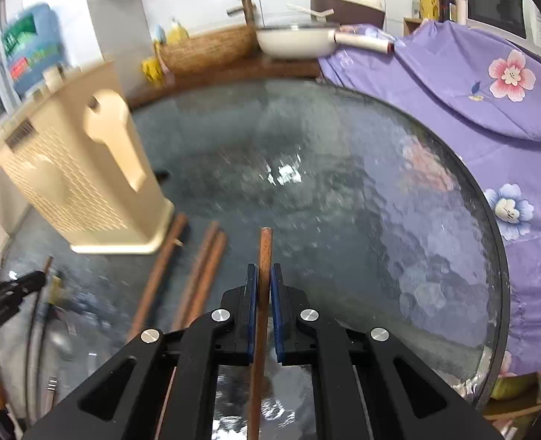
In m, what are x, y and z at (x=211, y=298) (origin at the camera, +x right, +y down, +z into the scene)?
(-0.041, 0.055, 0.152)

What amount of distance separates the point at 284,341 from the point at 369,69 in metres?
0.70

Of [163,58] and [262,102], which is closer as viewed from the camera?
[262,102]

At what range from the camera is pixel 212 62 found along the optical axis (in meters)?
0.62

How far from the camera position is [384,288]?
14.0 cm

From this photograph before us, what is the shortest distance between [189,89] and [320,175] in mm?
650

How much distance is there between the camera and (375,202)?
19.2 centimetres

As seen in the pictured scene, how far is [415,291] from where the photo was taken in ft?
0.44

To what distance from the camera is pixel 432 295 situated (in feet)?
0.42

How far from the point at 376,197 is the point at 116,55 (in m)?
1.09

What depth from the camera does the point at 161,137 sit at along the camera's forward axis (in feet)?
1.11

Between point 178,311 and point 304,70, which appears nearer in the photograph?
point 178,311

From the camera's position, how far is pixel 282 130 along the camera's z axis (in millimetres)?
293

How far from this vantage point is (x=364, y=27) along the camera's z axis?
19.46 inches

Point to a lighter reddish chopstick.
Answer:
(265,250)

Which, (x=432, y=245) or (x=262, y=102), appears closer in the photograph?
(x=432, y=245)

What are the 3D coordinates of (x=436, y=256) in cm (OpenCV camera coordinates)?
(13.4, 3.0, 14.8)

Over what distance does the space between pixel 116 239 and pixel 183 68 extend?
72.6cm
